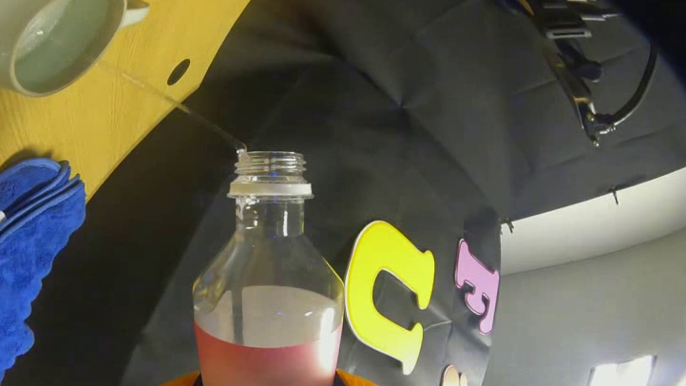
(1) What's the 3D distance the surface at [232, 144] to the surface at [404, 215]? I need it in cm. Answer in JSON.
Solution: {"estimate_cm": 46.3}
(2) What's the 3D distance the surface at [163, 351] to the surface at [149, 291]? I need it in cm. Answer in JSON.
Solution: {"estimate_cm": 10.0}
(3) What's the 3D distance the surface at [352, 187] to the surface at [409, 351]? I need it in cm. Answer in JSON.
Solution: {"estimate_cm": 45.2}
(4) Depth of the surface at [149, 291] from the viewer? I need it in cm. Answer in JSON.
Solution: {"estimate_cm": 33.6}
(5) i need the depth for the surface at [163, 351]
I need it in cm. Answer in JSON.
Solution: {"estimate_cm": 30.5}
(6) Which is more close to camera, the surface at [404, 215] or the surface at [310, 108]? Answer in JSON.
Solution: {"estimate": "surface at [310, 108]"}
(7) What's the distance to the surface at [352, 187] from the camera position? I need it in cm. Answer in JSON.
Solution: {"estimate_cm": 64.4}
